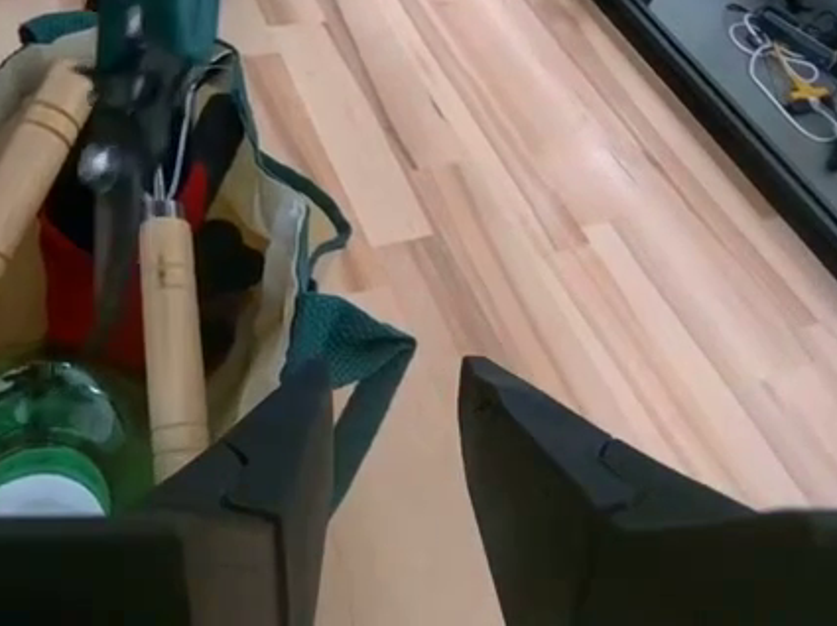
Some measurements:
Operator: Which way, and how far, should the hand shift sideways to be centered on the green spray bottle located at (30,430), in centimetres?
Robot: 9.4cm to the left
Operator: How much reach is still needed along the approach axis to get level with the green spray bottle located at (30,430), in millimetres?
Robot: 49mm
